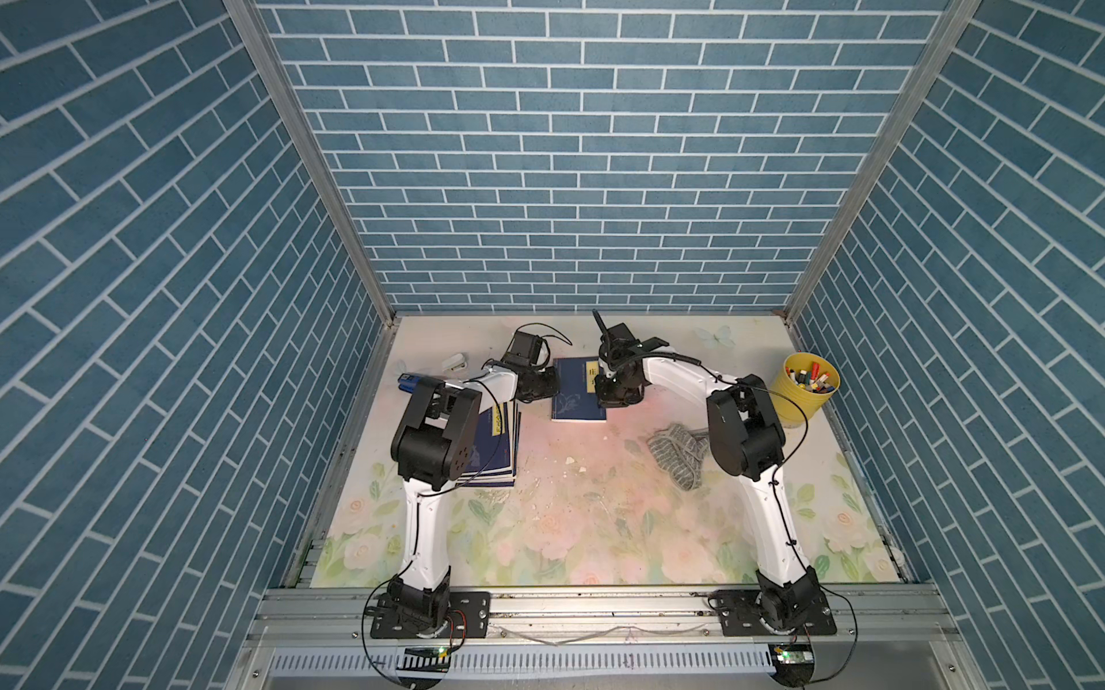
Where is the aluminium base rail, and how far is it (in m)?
(316, 619), 0.764 m
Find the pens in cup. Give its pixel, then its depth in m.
(811, 380), 0.959 m
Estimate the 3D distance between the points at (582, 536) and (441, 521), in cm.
33.0
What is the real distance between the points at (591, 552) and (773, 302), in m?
0.880
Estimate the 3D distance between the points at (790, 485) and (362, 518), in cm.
89.9
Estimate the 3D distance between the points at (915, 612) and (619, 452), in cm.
60.7
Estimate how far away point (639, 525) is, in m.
0.856
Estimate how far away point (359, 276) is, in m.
1.126
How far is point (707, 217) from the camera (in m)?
1.029
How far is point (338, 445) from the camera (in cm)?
101.6
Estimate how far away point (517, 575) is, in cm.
80.1
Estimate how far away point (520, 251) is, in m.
1.101
